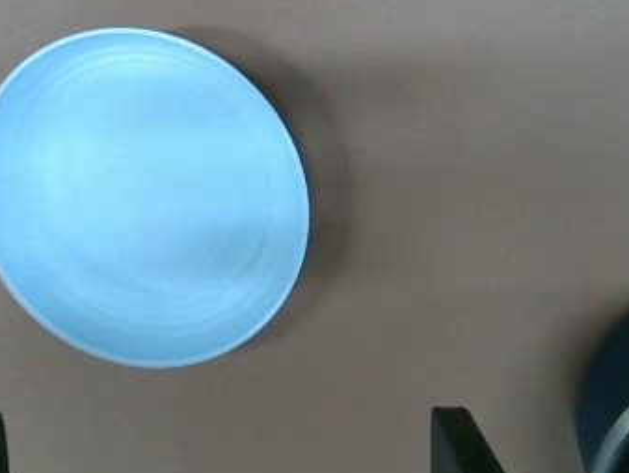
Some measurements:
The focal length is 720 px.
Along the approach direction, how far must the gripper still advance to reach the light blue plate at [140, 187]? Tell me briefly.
Around 26.2 cm to go.
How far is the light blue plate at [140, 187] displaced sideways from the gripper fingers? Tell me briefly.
6.1 cm left to line up with the light blue plate at [140, 187].
